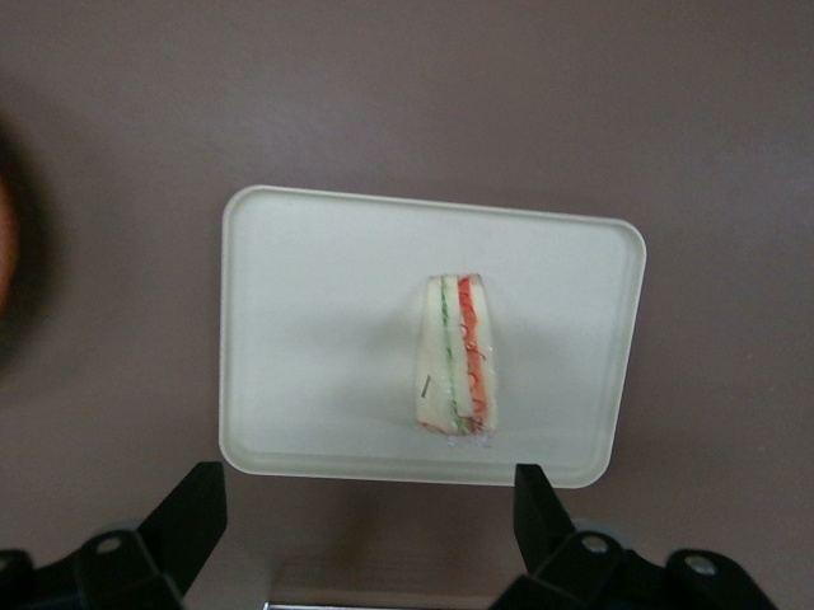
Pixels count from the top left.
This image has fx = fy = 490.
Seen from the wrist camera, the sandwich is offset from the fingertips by 1.9 inches right.
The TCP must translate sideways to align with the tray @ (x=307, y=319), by 3.1 inches left.
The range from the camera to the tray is 17.6 inches.
